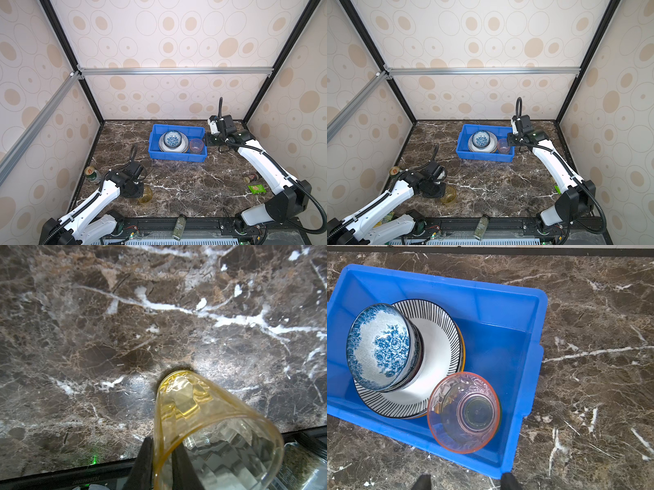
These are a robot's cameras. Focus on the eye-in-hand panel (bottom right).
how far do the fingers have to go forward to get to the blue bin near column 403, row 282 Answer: About 0.291 m.
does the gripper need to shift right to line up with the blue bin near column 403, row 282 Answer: Nope.
